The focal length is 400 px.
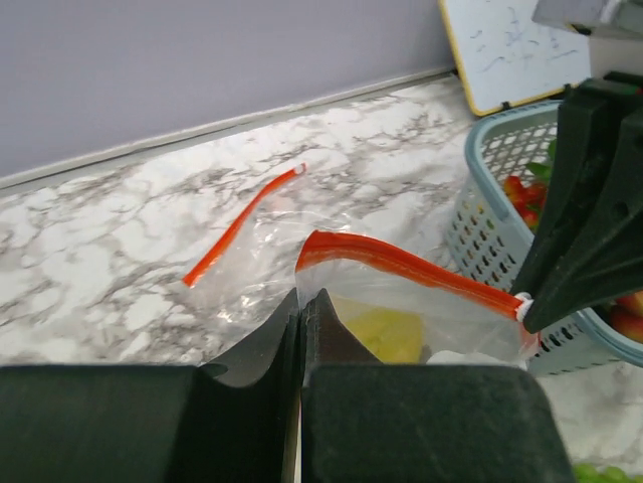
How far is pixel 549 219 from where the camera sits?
0.214 metres

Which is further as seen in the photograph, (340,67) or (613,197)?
(340,67)

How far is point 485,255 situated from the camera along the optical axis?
44.1cm

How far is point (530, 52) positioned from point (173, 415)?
86.0 centimetres

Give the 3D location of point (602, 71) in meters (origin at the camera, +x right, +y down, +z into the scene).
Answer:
(0.136, -0.086, 0.192)

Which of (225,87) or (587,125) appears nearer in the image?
(587,125)

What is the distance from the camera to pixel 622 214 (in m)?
0.182

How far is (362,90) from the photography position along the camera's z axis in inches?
28.44

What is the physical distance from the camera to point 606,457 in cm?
43.1

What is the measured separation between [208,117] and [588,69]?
2.343 ft

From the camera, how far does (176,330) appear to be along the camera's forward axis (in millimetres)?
472

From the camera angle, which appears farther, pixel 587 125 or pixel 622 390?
pixel 622 390

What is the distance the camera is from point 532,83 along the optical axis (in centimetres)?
70.6

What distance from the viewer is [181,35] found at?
0.527 m

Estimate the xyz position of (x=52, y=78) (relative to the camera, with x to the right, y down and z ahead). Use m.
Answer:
(-0.350, -0.215, 0.501)

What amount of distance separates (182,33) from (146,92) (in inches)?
4.04

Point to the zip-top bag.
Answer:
(452,317)

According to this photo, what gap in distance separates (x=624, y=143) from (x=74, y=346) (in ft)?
1.753
